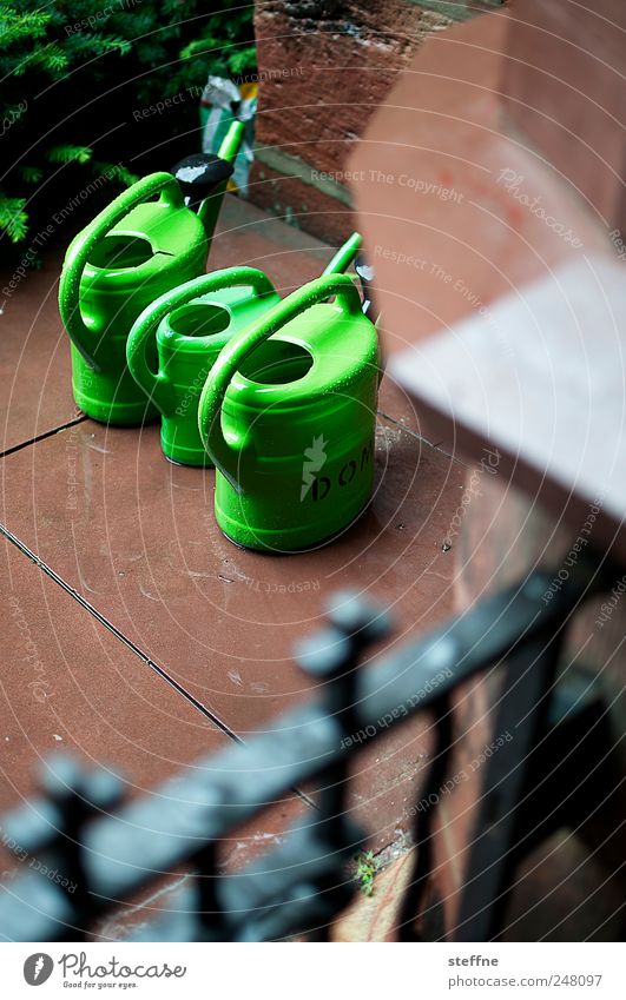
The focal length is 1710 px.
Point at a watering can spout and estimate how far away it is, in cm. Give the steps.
Pixel: (209, 177)
Edges: (206, 238), (234, 121)
Apparent span = sqrt((234 - 206)^2 + (238 - 121)^2) = 120 px
Real span ≈ 18.9 cm
Distance = focal length * real span / apparent span = 1710 * 18.9 / 120 = 269.3 cm
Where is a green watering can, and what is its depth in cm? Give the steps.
Pixel: (134, 275)
Edges: (76, 399), (234, 124)
Apparent span = sqrt((234 - 76)^2 + (399 - 124)^2) = 317 px
Real span ≈ 49.0 cm
Distance = focal length * real span / apparent span = 1710 * 49.0 / 317 = 264.3 cm
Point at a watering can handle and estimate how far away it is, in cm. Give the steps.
Pixel: (250, 345)
Edges: (203, 442), (328, 275)
Apparent span = sqrt((328 - 203)^2 + (442 - 275)^2) = 209 px
Real span ≈ 28.2 cm
Distance = focal length * real span / apparent span = 1710 * 28.2 / 209 = 230.7 cm
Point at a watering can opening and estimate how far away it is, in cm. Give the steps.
Pixel: (277, 363)
Edges: (239, 369), (311, 357)
Apparent span = sqrt((311 - 239)^2 + (369 - 357)^2) = 73 px
Real span ≈ 10.7 cm
Distance = focal length * real span / apparent span = 1710 * 10.7 / 73 = 250.6 cm
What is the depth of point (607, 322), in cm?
196.8
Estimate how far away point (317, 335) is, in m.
2.446
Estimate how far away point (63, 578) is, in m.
2.465
